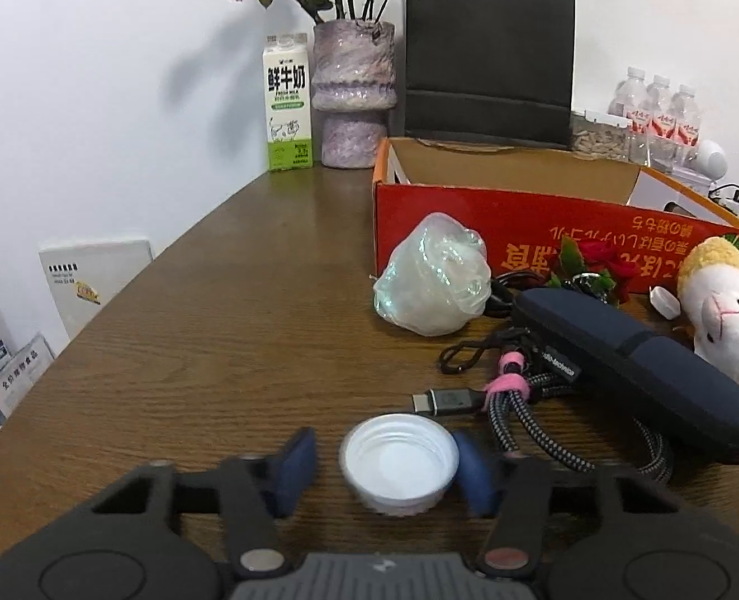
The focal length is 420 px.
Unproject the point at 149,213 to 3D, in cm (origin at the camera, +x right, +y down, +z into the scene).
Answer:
(-49.7, -20.4, 83.9)

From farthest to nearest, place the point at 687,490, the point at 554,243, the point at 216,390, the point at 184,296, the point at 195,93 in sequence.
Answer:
1. the point at 195,93
2. the point at 184,296
3. the point at 554,243
4. the point at 216,390
5. the point at 687,490

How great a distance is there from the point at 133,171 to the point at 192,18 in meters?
0.36

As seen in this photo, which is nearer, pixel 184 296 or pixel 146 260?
pixel 184 296

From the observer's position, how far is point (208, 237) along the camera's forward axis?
400 mm

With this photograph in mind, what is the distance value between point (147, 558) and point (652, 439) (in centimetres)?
18.9

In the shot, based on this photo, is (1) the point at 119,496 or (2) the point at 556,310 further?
(2) the point at 556,310

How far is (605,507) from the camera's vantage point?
0.07 meters

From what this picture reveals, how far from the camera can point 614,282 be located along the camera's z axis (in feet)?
0.70

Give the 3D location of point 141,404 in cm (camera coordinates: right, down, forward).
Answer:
(-12.1, 5.3, 19.3)

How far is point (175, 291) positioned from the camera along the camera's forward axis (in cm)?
30.1

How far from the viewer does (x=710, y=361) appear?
170 millimetres

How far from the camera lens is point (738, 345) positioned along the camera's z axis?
0.492 ft

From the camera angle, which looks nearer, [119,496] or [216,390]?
[119,496]

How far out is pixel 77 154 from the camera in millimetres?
776

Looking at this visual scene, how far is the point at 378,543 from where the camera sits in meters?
0.13

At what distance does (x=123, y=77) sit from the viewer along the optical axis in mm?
686

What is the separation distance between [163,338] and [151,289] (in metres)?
0.08

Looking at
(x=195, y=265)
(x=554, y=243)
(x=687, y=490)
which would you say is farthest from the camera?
(x=195, y=265)

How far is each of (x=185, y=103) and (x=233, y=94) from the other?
11.0cm

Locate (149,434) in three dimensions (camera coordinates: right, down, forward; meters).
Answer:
(-0.107, 0.063, 0.174)

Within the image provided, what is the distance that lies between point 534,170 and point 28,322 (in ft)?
4.89

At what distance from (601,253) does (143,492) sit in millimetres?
241
